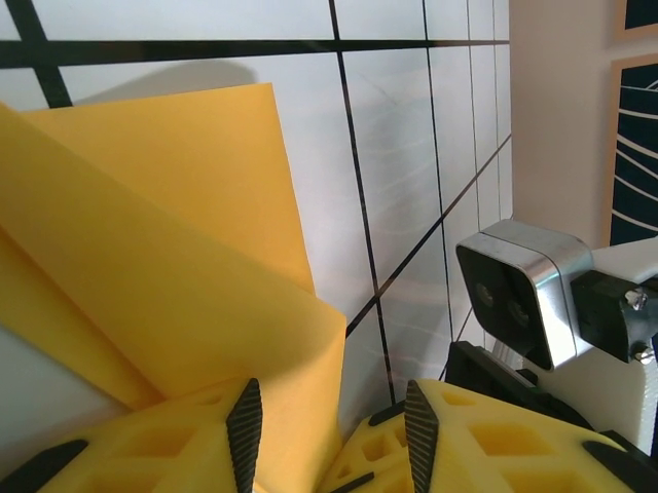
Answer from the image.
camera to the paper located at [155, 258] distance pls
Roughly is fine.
Somewhere near 0.08 m.
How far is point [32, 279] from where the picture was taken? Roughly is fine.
0.06 m or so.
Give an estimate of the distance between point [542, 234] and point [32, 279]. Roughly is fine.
Close to 0.14 m.
